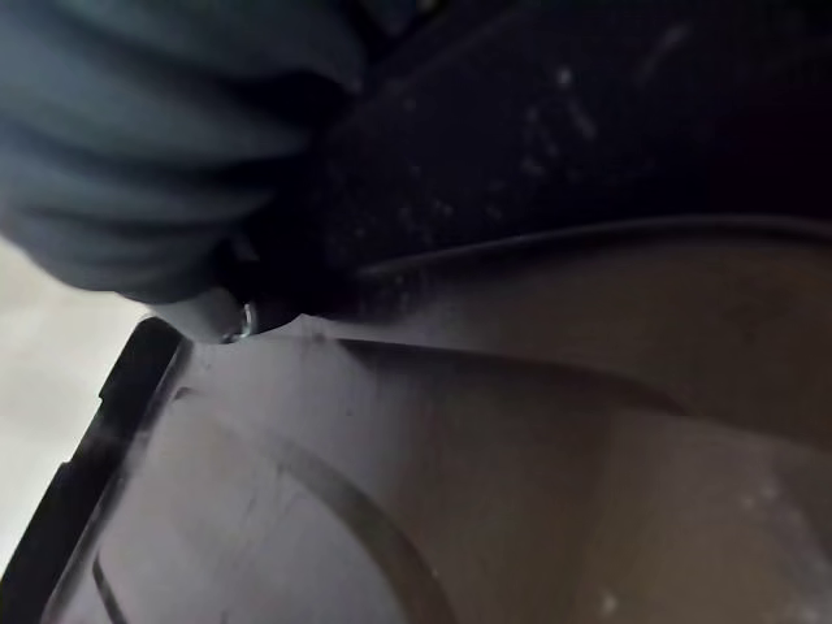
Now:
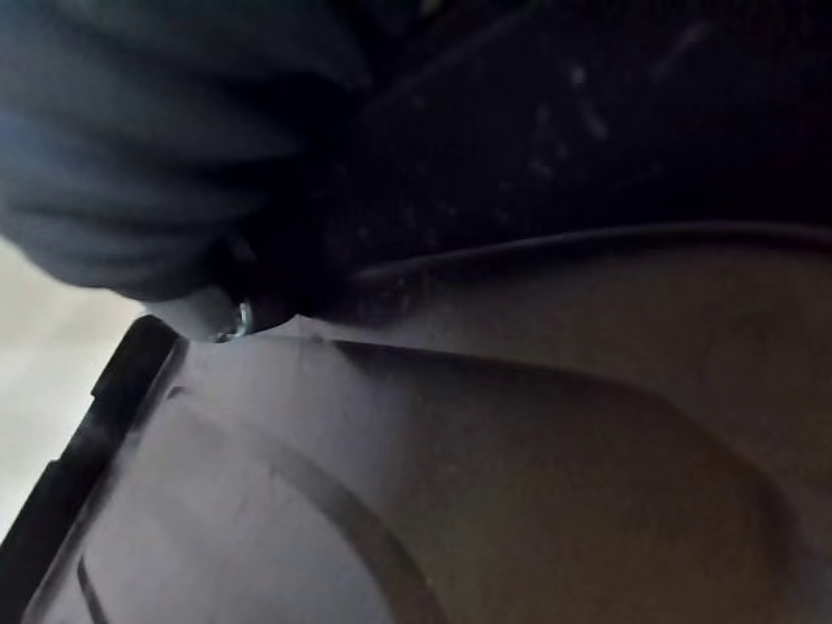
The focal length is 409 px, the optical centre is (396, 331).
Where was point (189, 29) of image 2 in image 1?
on the gripper
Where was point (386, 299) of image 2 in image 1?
moved
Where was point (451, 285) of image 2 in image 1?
moved
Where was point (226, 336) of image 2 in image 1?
on the gripper
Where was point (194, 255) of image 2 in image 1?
on the gripper
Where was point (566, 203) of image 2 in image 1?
on the gripper
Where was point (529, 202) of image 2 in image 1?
on the gripper
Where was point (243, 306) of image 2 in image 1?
on the gripper
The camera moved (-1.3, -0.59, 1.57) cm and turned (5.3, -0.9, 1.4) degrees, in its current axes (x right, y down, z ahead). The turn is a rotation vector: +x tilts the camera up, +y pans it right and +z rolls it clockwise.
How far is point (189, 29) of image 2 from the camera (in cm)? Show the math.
Same point in image 1: it moves with the camera, so can't triangulate
Depth: about 4.8 cm
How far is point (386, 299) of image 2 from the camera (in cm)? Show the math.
Same point in image 1: it moved, so can't triangulate
Depth: about 9.5 cm
